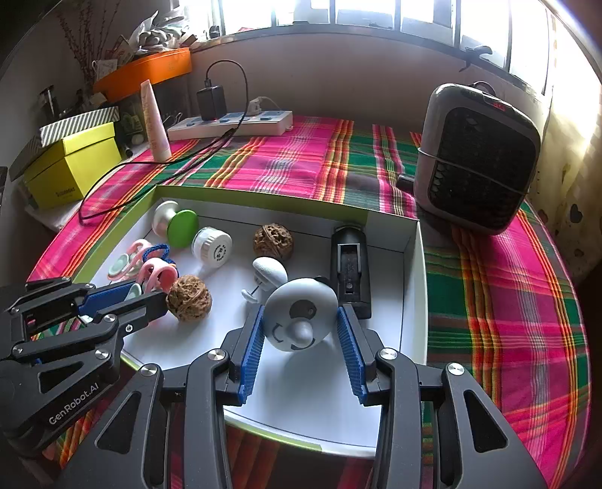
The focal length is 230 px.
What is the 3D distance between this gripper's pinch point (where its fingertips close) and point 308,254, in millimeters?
57

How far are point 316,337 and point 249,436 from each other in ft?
0.23

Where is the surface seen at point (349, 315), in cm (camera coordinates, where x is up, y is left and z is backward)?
(-3.0, -2.4, -10.6)

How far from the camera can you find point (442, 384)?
0.06 m

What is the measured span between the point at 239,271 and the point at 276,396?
92 mm

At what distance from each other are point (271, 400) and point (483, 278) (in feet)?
0.62

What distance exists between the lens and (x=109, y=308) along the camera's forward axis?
9.4cm

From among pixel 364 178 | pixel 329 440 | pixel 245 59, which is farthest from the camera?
pixel 245 59

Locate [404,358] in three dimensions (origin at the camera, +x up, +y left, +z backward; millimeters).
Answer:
(-40, -40, -75)

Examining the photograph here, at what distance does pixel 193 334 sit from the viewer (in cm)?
13.4

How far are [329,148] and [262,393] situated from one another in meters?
0.31

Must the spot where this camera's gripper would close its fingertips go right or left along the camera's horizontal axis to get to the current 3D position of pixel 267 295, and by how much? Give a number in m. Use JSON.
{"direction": "left", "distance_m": 0.022}

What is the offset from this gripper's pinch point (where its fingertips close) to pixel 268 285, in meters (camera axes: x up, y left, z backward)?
(0.016, 0.020, -0.012)

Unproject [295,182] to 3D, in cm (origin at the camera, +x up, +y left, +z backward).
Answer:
(7.5, 0.4, -24.2)

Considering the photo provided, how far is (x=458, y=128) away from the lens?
13.2 cm

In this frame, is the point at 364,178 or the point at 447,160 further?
the point at 364,178

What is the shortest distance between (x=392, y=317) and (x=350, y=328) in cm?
5.6

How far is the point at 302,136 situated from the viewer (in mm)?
338

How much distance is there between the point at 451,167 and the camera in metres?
0.16

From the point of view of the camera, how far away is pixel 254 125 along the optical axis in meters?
0.34

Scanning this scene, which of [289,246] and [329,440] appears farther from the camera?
[289,246]

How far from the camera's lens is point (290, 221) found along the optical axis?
182 millimetres

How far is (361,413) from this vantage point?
3.96 inches

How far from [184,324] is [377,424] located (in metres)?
0.14

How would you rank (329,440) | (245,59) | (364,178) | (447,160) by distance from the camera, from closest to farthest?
1. (329,440)
2. (447,160)
3. (364,178)
4. (245,59)

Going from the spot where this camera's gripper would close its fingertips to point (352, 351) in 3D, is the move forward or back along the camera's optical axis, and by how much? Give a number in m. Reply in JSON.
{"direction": "back", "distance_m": 0.043}

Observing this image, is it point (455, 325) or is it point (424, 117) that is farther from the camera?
point (424, 117)
